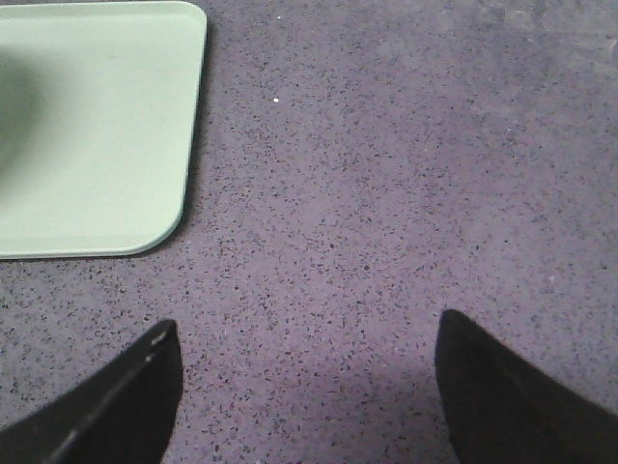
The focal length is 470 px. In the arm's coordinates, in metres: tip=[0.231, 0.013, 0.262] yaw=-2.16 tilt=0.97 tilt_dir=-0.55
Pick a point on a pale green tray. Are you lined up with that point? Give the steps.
Pale green tray: pixel (99, 77)
Where the gripper would land if it went straight down: (338, 457)
Gap right in the picture: about -0.186 m
Gap up in the picture: about 0.288 m
Picture right, in the arm's axes = (cos(yaw), sin(yaw)) = (cos(-2.16), sin(-2.16)) = (-0.556, -0.831)
Picture up, in the arm's axes = (-sin(yaw), cos(yaw)) = (0.831, -0.556)
Move = gap right * picture right + gap up * picture up = -0.186 * (-0.556, -0.831) + 0.288 * (0.831, -0.556) = (0.343, -0.006) m
Target = tip + move = (0.231, 0.013) + (0.343, -0.006) = (0.574, 0.007) m
Length of the move = sqrt(0.343^2 + (-0.006)^2) = 0.343 m
Lined up (within 0.02 m)? 0.343 >= 0.02, so no
